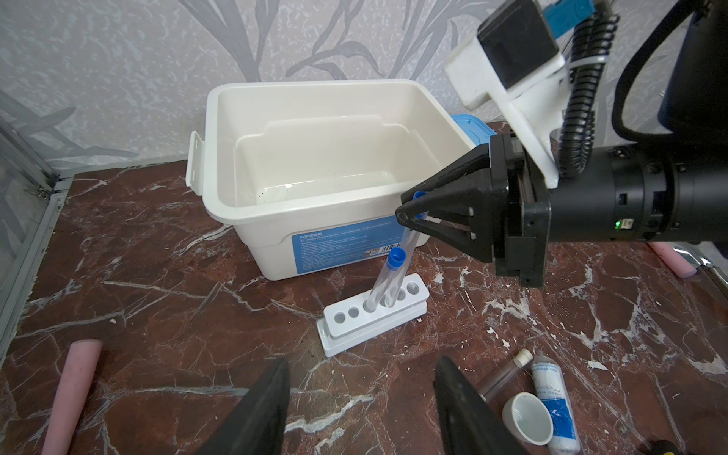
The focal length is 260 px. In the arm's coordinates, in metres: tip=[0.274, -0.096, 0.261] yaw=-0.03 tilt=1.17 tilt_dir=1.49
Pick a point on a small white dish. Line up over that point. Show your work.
Small white dish: pixel (527, 418)
Where the gripper would land: (331, 431)
Gap right in the picture ≈ 0.227 m
Gap up in the picture ≈ 0.011 m
Picture right, in the arm's axes = (cos(yaw), sin(yaw)) = (cos(-0.03), sin(-0.03)) = (1.000, -0.030)
Picture up, in the arm's axes = (-sin(yaw), cos(yaw)) = (0.030, 1.000)
Move = gap right * picture right + gap up * picture up = 0.227 * (1.000, -0.030) + 0.011 * (0.030, 1.000) = (0.227, 0.004) m
Target = tip + move = (0.274, -0.096) + (0.227, 0.004) = (0.501, -0.092) m
Distance to move = sqrt(0.227^2 + 0.004^2) = 0.227 m
Lined up before moving (within 0.02 m)? 0.227 >= 0.02, so no
